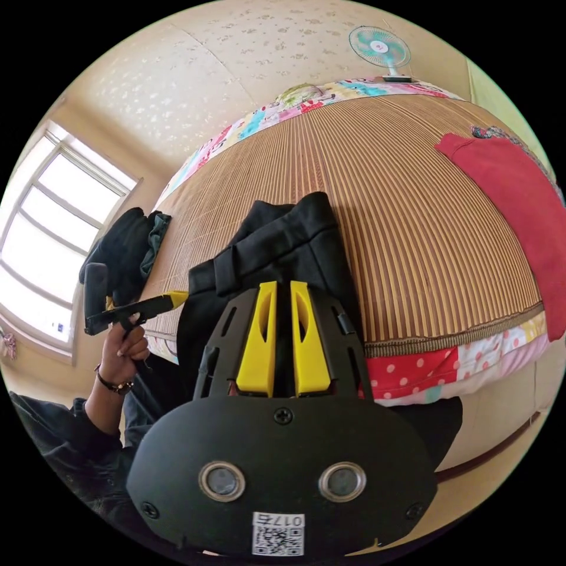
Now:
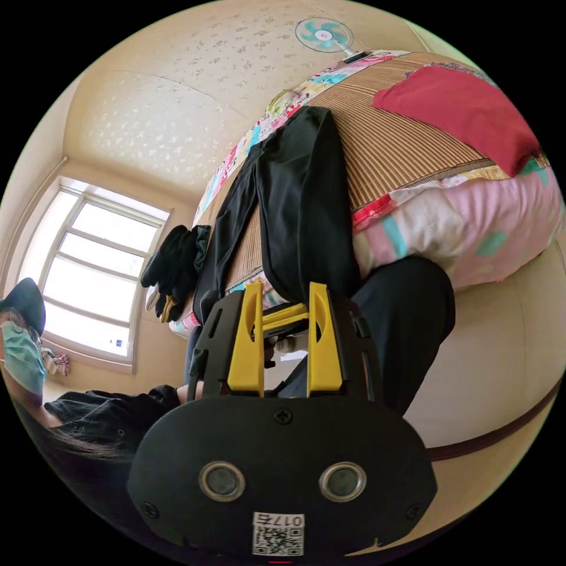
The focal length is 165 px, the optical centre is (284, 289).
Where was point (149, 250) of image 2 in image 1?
[105, 222]
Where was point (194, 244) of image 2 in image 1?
[146, 239]
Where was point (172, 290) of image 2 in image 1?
[113, 293]
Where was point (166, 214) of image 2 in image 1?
[133, 183]
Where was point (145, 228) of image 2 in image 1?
[108, 195]
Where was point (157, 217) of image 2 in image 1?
[123, 185]
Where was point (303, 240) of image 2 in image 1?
hidden
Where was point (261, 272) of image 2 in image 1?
hidden
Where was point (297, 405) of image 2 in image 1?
on the gripper
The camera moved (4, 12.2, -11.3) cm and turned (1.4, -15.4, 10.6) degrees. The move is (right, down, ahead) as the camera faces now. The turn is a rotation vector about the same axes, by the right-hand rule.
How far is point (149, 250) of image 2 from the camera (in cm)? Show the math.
Match in image 1: (105, 222)
Lens distortion: too large to triangulate
Depth ≈ 142.3 cm
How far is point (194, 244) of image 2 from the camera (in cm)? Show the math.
Match in image 1: (146, 239)
Lens distortion: too large to triangulate
Depth ≈ 67.4 cm
